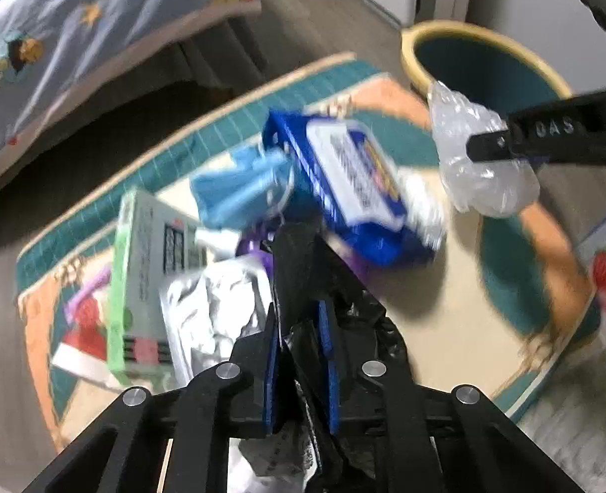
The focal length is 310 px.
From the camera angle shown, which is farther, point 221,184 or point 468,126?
point 221,184

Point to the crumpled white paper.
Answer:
[237, 480]

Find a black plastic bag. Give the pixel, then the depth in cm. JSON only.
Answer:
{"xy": [317, 275], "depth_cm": 12.3}

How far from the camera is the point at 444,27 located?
33.2 centimetres

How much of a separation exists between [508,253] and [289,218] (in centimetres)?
19.0

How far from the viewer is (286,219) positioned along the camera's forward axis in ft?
0.709

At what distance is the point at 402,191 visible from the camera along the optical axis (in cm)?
23.0

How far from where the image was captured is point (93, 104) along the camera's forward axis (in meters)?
0.469

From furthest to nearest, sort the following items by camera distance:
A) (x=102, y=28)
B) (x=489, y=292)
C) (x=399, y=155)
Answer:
(x=102, y=28), (x=399, y=155), (x=489, y=292)

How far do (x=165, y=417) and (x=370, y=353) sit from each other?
0.061 m

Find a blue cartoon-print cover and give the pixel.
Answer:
(68,21)

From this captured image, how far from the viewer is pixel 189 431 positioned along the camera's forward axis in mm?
55

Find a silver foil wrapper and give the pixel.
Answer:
(212,310)

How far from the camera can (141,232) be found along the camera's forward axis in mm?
197

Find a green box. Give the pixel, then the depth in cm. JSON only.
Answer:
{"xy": [142, 285], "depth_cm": 18.5}

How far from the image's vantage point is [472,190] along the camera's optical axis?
0.581 ft

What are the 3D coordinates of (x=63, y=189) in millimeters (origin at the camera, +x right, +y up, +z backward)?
(-632, 144, -618)

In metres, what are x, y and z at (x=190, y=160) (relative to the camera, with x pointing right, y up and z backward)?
(-0.117, 0.089, -0.296)

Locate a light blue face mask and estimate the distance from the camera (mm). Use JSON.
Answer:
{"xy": [242, 191], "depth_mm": 216}

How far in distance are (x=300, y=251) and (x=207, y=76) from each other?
0.505m

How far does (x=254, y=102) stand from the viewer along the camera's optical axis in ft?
1.051

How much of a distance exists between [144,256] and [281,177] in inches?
4.33

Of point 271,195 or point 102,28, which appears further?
point 102,28
